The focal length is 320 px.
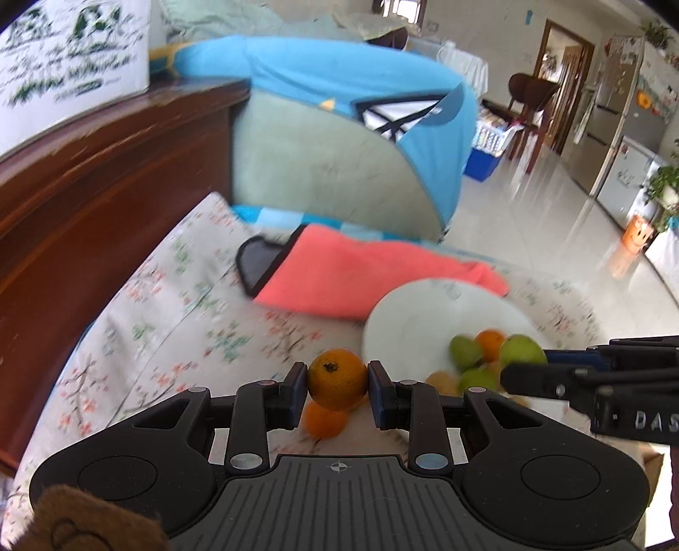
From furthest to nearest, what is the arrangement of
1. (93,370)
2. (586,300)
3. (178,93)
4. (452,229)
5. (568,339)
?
(452,229), (586,300), (568,339), (178,93), (93,370)

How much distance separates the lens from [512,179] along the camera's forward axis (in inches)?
73.39

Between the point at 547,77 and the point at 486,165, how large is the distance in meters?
3.64

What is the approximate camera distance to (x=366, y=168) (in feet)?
1.27

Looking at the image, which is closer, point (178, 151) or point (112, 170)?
point (112, 170)

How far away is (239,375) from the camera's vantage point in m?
0.23

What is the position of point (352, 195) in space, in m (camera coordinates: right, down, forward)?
(0.017, -0.133, 0.418)

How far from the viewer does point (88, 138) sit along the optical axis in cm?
14.5

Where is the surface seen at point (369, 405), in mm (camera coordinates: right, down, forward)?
(22, 86, 231)

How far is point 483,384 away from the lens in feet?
0.73

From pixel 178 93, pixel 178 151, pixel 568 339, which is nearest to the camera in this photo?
pixel 178 93

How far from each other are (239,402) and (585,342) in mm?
426

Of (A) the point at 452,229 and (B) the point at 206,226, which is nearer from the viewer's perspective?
(B) the point at 206,226

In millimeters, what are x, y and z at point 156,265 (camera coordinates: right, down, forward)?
(-171, -26, 260)

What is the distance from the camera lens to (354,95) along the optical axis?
12.78 inches

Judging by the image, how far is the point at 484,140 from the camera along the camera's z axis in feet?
4.77

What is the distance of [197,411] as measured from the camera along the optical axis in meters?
0.08

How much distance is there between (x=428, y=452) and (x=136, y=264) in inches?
11.67

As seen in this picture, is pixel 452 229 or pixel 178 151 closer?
pixel 178 151

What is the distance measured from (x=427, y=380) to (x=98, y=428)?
25.6cm

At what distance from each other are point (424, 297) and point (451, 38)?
474.2 cm

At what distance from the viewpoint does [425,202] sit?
1.312ft

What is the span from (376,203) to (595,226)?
2.25 m
